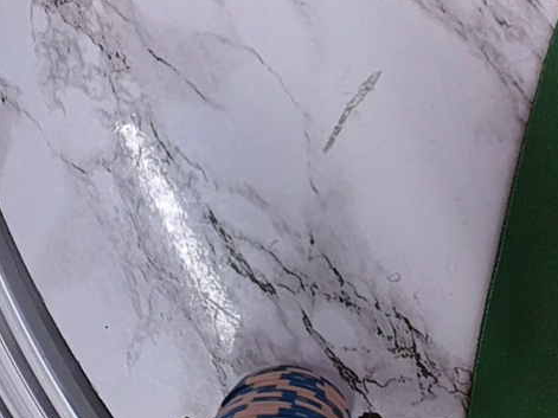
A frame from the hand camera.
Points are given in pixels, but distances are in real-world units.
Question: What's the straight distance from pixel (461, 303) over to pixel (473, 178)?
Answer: Around 1.5 in.

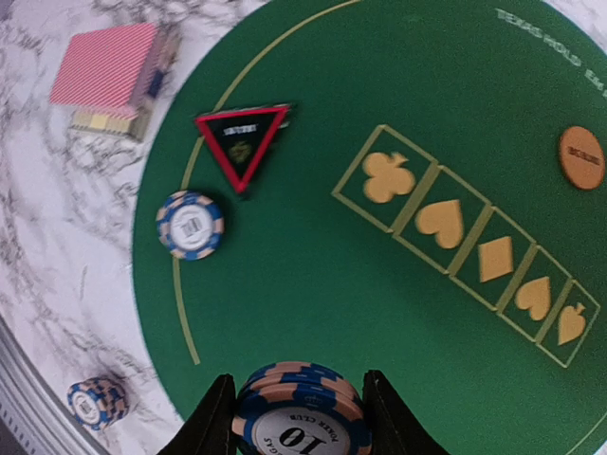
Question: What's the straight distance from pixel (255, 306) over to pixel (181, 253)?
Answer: Around 2.2 in.

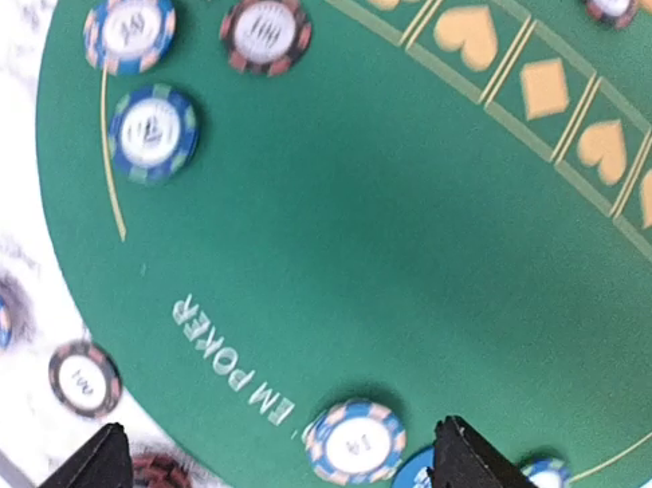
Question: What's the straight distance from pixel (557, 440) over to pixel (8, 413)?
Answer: Around 11.4 in.

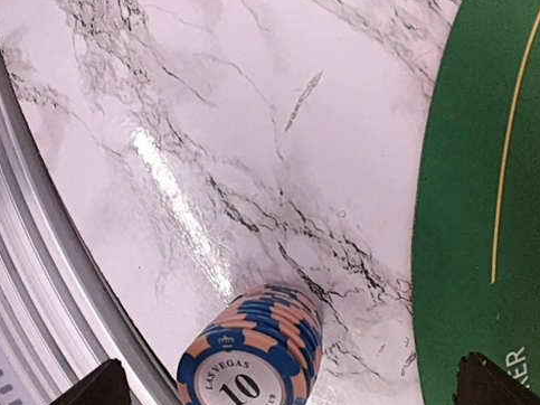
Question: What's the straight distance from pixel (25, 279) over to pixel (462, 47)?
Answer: Around 9.7 in.

